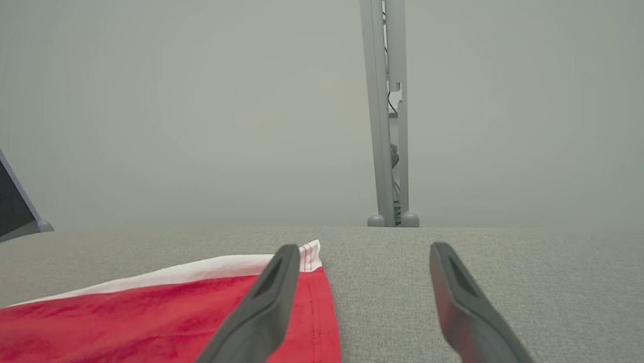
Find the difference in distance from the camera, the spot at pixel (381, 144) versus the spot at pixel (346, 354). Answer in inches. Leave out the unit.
17.2

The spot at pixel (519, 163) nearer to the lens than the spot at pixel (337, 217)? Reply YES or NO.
YES

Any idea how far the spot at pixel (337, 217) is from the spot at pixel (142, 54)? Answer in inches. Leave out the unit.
20.1

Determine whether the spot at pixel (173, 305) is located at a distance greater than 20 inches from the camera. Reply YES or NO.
NO

